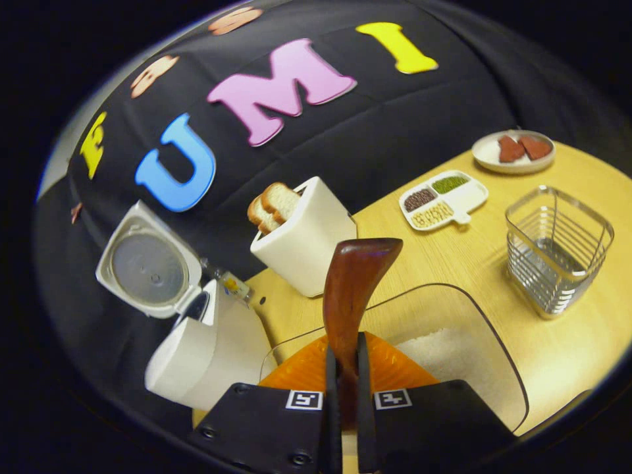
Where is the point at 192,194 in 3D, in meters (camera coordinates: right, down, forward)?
(-0.434, -0.166, 0.633)

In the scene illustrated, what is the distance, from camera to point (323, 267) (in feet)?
1.11

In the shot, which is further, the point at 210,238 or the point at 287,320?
the point at 210,238

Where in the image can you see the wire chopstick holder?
[555,247]

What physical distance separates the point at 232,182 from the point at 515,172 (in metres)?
0.73

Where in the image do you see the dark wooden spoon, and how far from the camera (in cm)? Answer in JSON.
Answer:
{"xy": [351, 289], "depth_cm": 8.9}

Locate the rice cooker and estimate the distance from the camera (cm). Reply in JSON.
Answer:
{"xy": [206, 349], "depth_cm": 19.4}

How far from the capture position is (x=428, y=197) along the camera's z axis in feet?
1.23

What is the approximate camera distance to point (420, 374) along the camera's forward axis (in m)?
0.07

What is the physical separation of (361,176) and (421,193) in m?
0.23

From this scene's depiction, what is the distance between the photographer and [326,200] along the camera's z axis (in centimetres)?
40.0

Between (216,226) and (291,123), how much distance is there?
46.0cm

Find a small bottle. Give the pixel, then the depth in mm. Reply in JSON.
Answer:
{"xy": [229, 283], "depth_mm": 561}

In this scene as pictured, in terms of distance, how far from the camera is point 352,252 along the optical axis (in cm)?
8.5

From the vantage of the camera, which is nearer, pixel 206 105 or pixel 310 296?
pixel 310 296

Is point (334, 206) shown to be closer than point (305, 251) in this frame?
No

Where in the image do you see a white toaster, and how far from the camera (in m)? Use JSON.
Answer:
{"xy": [305, 234], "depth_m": 0.308}

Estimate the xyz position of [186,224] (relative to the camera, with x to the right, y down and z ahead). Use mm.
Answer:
(-488, -56, 685)

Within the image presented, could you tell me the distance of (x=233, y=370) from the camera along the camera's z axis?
0.670 feet

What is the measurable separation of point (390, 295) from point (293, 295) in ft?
0.81

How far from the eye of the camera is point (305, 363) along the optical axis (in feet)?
0.31

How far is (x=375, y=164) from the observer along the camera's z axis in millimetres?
568
